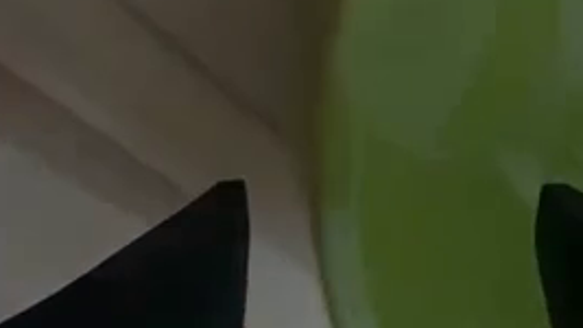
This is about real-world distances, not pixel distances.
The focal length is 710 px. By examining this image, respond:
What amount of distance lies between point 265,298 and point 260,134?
0.05 meters

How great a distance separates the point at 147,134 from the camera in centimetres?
17.8

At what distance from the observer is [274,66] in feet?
0.62

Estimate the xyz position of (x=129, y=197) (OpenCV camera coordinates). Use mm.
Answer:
(-40, 8, 182)

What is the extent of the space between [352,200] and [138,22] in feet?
0.26

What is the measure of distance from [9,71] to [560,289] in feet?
0.40

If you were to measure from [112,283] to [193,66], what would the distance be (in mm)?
112

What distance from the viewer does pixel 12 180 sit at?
0.545ft

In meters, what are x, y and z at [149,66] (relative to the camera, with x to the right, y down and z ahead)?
(-0.034, -0.024, 0.172)

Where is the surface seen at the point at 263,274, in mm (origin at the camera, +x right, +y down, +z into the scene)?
(-8, 32, 213)

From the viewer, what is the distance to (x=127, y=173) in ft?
0.59

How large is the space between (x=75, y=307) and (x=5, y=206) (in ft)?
0.36

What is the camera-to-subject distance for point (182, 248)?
3.15 inches

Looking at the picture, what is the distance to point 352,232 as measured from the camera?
0.12 meters

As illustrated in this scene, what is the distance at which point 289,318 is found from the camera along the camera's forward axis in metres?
0.22

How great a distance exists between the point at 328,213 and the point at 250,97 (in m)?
0.08

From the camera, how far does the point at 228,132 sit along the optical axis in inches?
7.47

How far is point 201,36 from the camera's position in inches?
6.94
